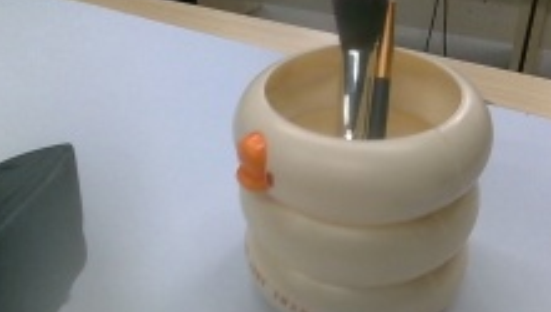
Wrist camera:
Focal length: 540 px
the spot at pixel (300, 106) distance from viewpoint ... 24.8 cm
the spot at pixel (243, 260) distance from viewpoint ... 27.4 cm
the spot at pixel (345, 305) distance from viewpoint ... 21.5 cm
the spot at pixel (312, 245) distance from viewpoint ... 20.3 cm
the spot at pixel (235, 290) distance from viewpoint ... 25.9 cm
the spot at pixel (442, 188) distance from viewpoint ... 18.8 cm
